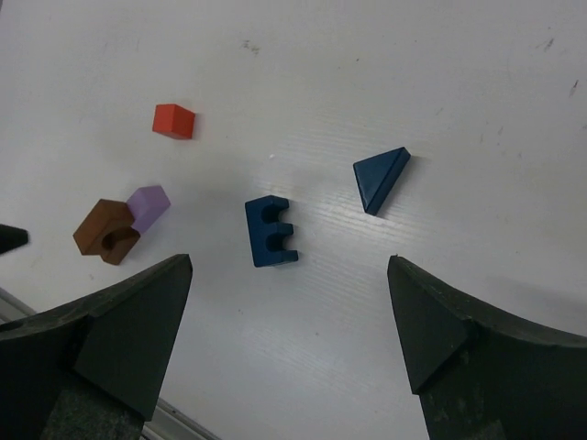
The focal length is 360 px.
The brown arch block located at [106, 236], when compared with the blue triangle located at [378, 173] in the photo, sits on the left.
Which way the blue block located at [268, 233] moves to reach the brown arch block located at [106, 236], left or right in the image: left.
the blue triangle is the destination; in depth from the camera, the brown arch block located at [106, 236] goes closer
